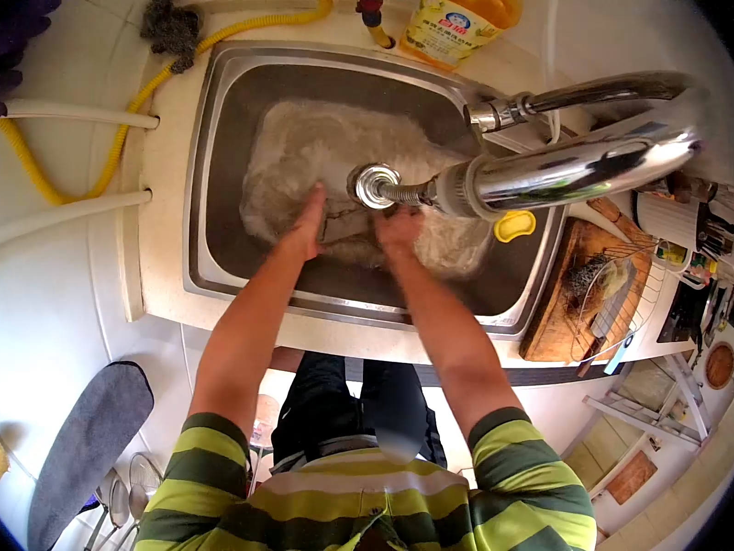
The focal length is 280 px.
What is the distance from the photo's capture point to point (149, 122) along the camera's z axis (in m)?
0.312

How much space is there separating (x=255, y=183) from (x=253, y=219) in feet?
0.263

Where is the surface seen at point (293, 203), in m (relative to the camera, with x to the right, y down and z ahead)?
(-0.160, -0.157, 0.586)

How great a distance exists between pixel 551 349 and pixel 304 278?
56.4cm

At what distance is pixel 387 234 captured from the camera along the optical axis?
0.488 metres

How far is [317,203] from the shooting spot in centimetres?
45.2

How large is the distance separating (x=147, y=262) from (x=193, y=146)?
0.232 meters

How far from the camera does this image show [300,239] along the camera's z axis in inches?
17.24

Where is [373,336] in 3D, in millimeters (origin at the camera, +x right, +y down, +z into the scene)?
(13, 110, 497)

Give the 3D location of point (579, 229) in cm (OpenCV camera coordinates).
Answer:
(40.7, -8.6, 41.9)

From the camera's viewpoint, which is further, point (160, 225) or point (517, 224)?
point (160, 225)

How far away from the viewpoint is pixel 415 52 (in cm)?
31.7

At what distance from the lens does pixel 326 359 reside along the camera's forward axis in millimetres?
698

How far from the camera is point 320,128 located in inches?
20.66

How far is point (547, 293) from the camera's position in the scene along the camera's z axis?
18.41 inches

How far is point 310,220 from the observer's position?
449mm

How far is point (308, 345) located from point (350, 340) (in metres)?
0.080

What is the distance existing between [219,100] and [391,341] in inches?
19.98

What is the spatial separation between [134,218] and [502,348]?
2.476 ft
